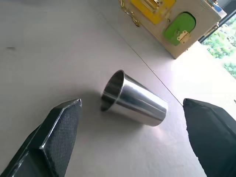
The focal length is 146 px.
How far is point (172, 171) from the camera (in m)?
0.196
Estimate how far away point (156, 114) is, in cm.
19.0
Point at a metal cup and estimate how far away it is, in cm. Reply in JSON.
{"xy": [133, 99], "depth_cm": 17.0}
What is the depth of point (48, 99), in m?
0.170
